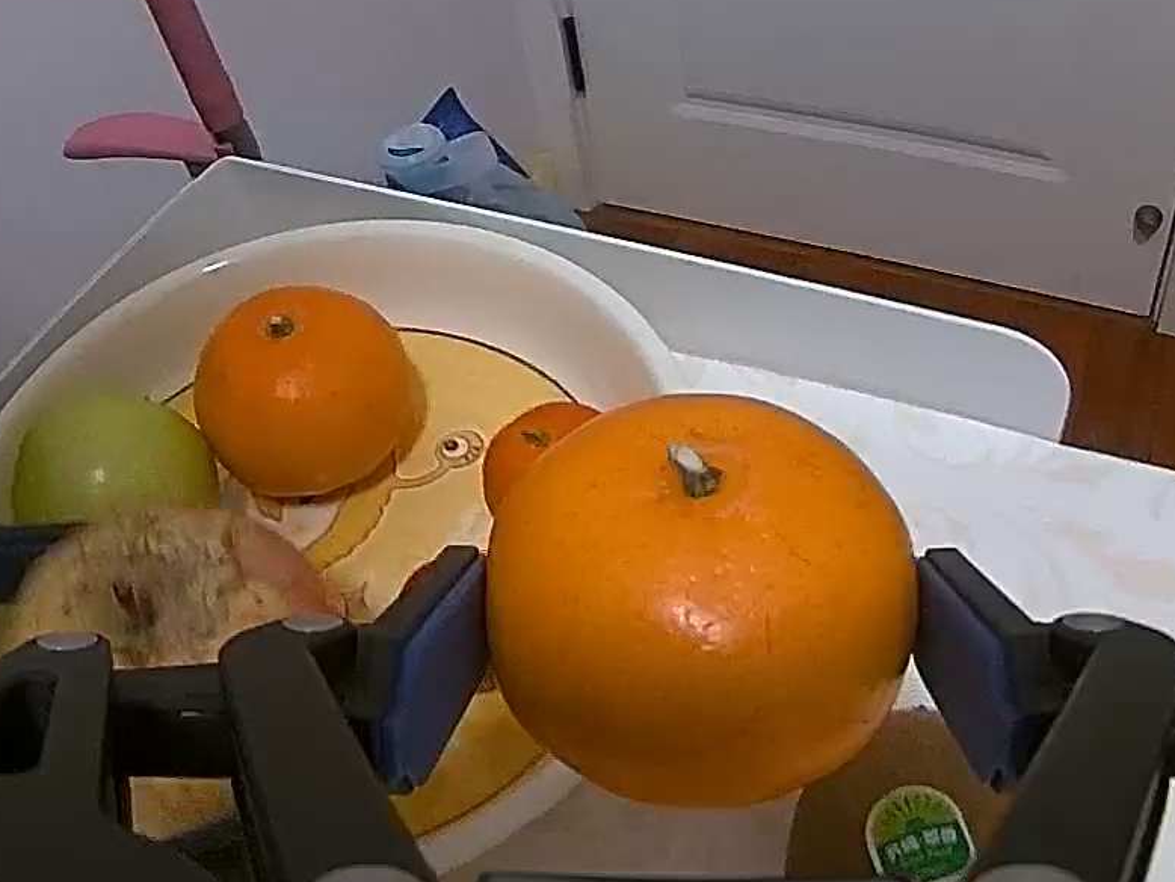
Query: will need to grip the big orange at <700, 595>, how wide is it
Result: 5.0 cm
